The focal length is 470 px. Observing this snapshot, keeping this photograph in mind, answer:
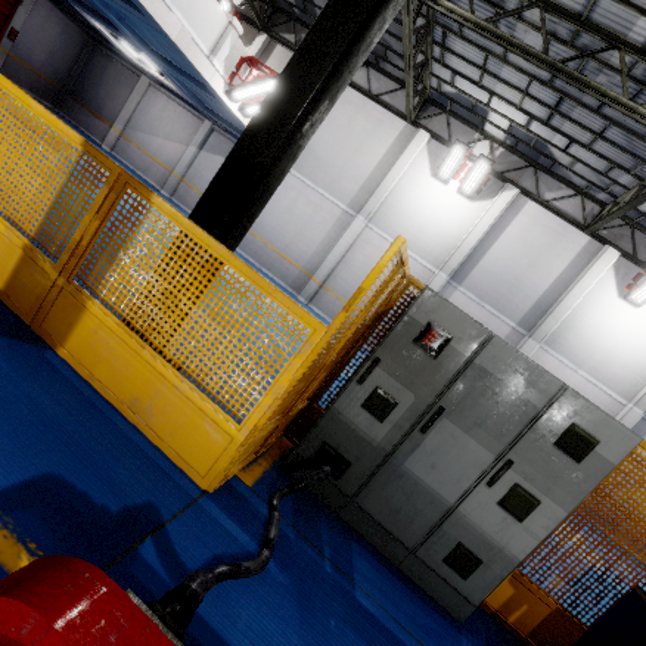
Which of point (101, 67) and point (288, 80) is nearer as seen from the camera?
point (288, 80)

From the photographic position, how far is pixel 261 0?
20.5 m

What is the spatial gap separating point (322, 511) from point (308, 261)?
1621 cm

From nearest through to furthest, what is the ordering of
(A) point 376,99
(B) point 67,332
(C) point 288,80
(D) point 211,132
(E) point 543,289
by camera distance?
1. (B) point 67,332
2. (C) point 288,80
3. (E) point 543,289
4. (A) point 376,99
5. (D) point 211,132

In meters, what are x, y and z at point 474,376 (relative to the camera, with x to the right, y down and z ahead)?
(1.28, 0.48, 4.26)

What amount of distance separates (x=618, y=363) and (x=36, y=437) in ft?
63.6

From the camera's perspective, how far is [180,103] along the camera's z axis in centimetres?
2120

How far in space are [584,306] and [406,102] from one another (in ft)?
31.7

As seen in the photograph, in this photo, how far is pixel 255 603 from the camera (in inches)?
106

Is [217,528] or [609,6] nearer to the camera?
[217,528]

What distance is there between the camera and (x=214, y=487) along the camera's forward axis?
132 inches

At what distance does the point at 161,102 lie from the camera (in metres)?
21.6

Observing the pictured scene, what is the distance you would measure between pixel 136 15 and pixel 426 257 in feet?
41.3

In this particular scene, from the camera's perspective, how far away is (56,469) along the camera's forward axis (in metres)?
2.51

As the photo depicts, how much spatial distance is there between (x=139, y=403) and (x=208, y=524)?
3.50 ft

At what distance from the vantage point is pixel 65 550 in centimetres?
210

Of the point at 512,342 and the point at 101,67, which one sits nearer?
the point at 512,342

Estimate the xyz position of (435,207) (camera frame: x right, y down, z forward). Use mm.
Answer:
(4216, -4411, 19081)

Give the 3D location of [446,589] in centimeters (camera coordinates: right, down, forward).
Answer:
(108, 240, 429)

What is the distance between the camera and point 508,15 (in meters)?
11.5

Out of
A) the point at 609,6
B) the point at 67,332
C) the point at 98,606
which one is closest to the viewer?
the point at 98,606

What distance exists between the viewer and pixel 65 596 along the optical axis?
4.21 feet

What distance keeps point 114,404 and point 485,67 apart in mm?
15557
